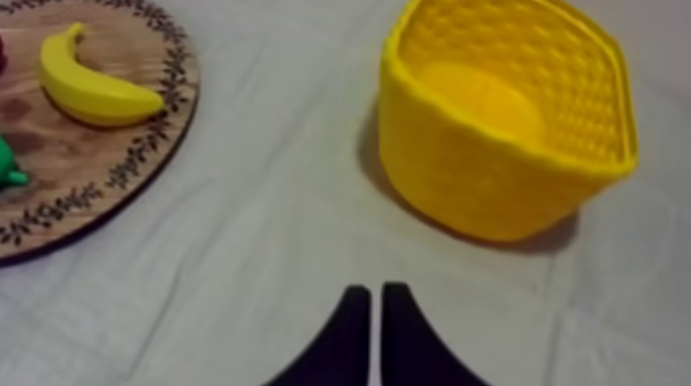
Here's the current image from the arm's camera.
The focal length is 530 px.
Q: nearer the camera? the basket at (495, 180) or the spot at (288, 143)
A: The basket at (495, 180).
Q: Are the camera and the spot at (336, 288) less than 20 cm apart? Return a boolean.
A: False
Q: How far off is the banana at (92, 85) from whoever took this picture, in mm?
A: 333 mm.
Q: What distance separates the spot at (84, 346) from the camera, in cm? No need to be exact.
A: 26 cm.
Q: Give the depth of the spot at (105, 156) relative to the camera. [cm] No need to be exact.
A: 34 cm.
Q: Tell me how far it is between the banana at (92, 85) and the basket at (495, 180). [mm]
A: 280 mm.
